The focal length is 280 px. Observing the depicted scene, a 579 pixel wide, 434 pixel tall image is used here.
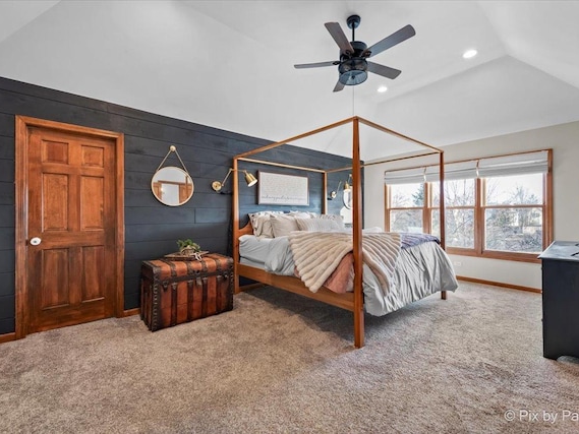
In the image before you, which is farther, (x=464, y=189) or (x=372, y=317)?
(x=464, y=189)

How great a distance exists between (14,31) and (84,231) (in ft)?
5.99

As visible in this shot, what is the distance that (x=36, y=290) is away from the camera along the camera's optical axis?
9.25 ft

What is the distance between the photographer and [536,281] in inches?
157

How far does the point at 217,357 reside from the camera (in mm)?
2278

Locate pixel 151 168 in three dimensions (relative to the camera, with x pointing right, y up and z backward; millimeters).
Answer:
(-1681, 597, -3440)

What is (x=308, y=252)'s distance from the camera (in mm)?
2849

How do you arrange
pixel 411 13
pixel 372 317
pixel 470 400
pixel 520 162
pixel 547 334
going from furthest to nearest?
1. pixel 520 162
2. pixel 372 317
3. pixel 411 13
4. pixel 547 334
5. pixel 470 400

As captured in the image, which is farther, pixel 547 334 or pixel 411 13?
pixel 411 13

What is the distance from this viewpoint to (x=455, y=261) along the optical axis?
4860 mm

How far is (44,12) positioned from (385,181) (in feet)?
17.9

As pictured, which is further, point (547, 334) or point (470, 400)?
point (547, 334)

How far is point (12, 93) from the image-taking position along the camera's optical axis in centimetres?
265

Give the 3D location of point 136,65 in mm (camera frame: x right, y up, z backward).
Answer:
(-1581, 1578, -2936)

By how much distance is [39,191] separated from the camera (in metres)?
2.84

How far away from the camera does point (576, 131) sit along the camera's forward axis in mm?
3678

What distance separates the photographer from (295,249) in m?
2.98

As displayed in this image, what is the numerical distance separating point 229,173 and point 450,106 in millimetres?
3610

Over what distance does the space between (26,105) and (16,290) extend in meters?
1.75

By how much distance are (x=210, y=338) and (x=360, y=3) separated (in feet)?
11.1

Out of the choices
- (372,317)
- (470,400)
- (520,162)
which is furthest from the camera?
(520,162)

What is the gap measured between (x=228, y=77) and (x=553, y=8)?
3052 millimetres

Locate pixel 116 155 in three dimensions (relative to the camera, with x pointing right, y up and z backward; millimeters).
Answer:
(-1954, 705, -3208)
